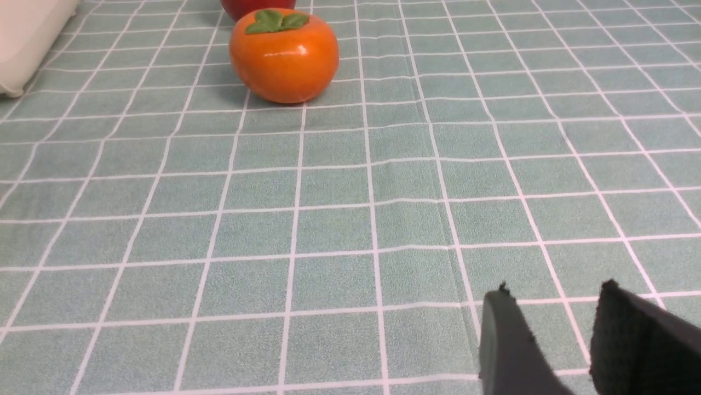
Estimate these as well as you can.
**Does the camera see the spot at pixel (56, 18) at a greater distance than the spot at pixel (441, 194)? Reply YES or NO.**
YES

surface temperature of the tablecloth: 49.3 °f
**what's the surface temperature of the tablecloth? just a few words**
49.3 °f

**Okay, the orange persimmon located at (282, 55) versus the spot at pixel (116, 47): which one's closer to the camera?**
the orange persimmon located at (282, 55)

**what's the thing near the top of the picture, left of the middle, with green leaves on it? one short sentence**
it looks like an orange persimmon.

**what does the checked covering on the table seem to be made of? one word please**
fabric

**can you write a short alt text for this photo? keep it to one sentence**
a gripper reaches over a green checked tablecloth with an orange fruit near the far side.

